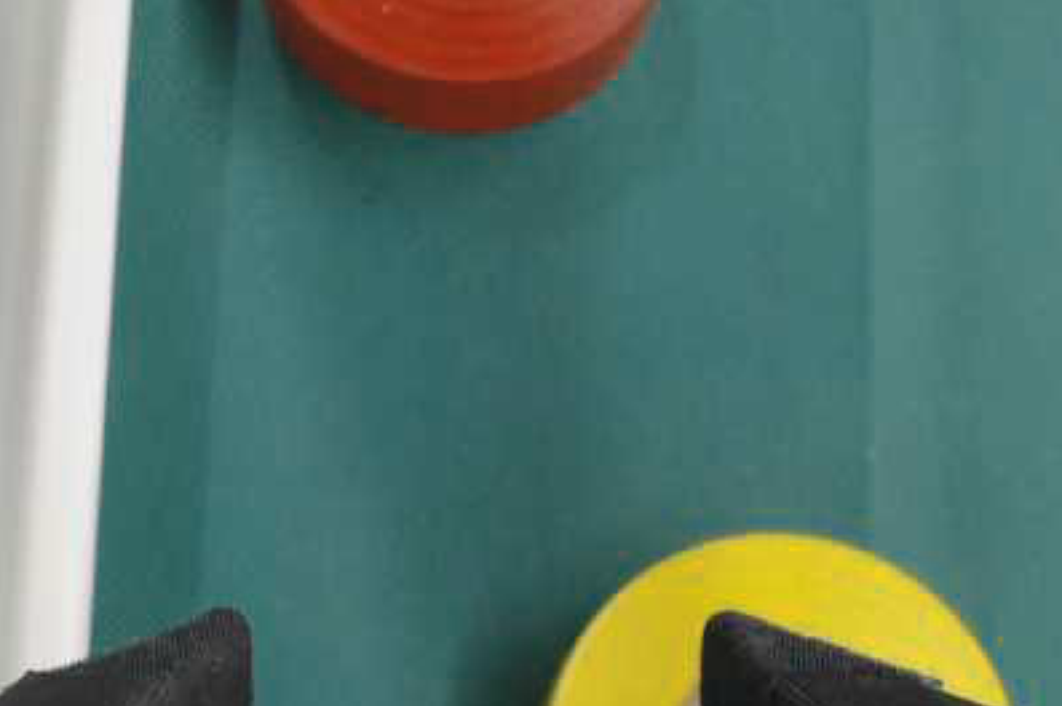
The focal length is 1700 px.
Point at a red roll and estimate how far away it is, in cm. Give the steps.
Location: (437, 46)
Endpoints: (282, 41), (635, 41)
Span in the image = 635 − 282 = 353 px
Actual span ≈ 6.1 cm
Distance from the camera = focal length × actual span ÷ span in the image = 1700 × 6.1 ÷ 353 = 29.4 cm
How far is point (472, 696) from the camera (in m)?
0.277
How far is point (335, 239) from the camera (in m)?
0.294
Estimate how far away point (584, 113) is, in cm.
30.1
